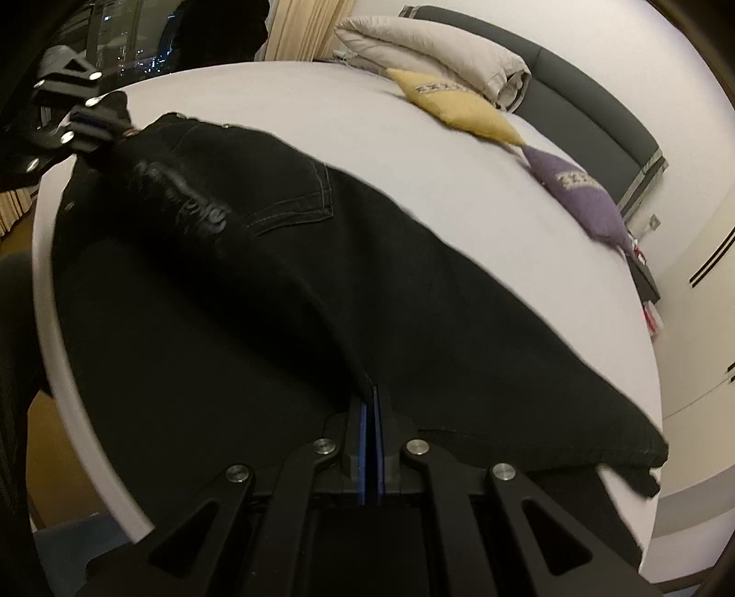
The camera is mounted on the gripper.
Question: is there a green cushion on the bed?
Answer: no, there isn't a green cushion on the bed.

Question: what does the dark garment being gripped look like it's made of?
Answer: black denim or similar fabric

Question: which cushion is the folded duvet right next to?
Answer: the yellow one

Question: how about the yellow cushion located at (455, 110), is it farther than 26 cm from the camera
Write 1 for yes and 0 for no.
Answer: 1

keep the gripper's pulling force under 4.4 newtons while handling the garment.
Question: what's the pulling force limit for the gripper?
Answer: 4.4 newtons

